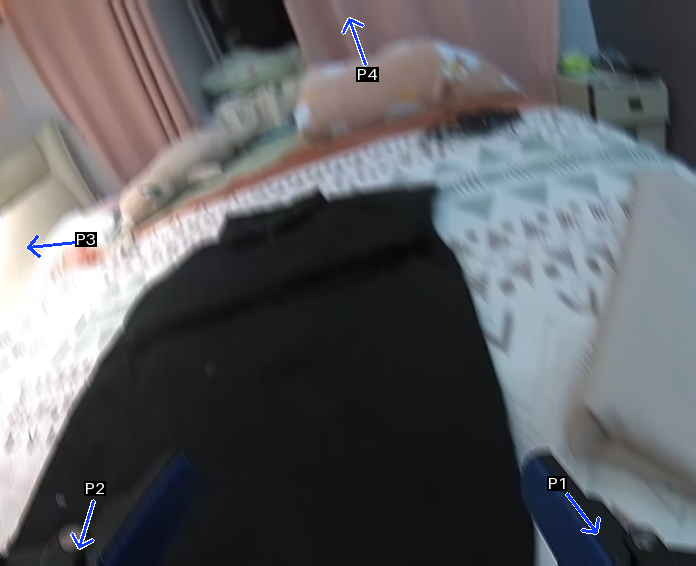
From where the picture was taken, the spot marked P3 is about 1119 millimetres away.
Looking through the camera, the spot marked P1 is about 58 millimetres away.
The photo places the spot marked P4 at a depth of 1334 millimetres.
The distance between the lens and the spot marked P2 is 52 millimetres.
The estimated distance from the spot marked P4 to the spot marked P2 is 1719 millimetres.
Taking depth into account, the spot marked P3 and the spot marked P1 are 1676 millimetres apart.
